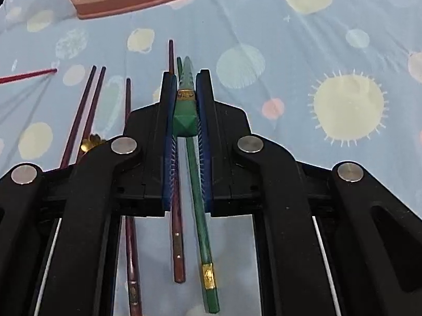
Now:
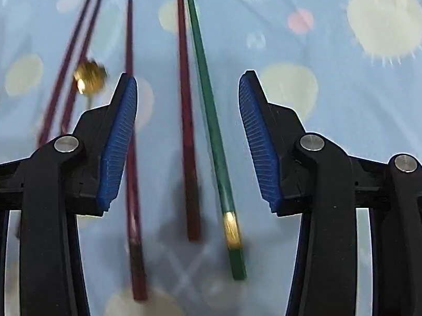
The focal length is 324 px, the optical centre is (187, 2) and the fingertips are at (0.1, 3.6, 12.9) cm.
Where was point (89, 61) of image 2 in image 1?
[93, 133]
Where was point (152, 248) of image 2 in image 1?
[146, 287]
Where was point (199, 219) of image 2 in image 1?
[183, 265]
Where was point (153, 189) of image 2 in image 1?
[146, 242]
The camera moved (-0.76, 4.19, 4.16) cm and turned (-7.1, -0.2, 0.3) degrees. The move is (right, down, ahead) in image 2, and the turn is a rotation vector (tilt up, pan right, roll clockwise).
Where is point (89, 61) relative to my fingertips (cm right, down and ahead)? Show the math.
Same point in image 1: (93, 133)
Lens distortion: too large to triangulate
Depth by eye ≈ 23.8 cm
Right of the camera ≈ -7.6 cm
Down from the camera ≈ 4.5 cm
Offset = (right, down, depth) − fingertips = (-7.6, 4.5, 23.8) − (0.1, 3.6, 12.9) = (-7.7, 0.9, 10.9) cm
Would closing now pinch that exact spot? no
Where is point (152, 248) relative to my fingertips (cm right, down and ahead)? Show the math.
Same point in image 1: (146, 287)
Lens distortion: too large to triangulate
Depth by eye ≈ 14.4 cm
Right of the camera ≈ -2.0 cm
Down from the camera ≈ 14.0 cm
Offset = (right, down, depth) − fingertips = (-2.0, 14.0, 14.4) − (0.1, 3.6, 12.9) = (-2.1, 10.4, 1.5) cm
Would closing now pinch that exact spot? no
